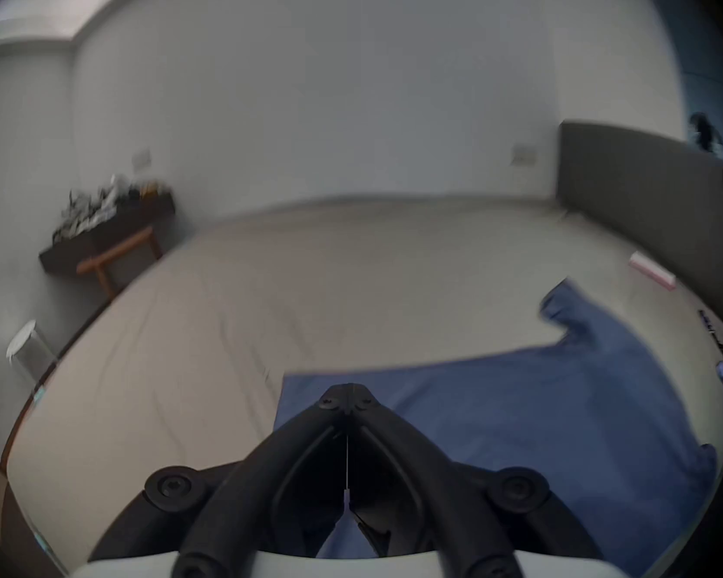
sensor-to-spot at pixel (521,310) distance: 39.9 cm
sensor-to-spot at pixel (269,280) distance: 55.5 cm
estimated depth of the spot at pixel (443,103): 91.6 cm
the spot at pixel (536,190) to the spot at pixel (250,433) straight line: 164.3 cm
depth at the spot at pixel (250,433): 24.9 cm
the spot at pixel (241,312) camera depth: 45.6 cm
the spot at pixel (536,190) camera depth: 113.5 cm
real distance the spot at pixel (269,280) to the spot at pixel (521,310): 54.2 cm
